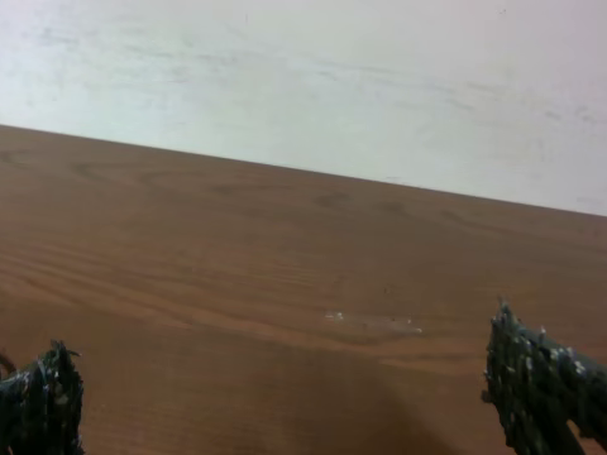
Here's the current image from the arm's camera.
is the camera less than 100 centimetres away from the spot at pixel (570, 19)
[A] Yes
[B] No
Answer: A
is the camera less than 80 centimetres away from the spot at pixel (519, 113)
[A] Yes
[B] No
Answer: A
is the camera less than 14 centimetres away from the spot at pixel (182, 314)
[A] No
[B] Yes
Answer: A
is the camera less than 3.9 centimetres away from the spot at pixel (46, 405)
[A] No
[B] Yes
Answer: A
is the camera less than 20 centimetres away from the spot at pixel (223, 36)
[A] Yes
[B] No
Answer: B
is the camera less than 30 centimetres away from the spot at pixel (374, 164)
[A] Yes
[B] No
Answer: B
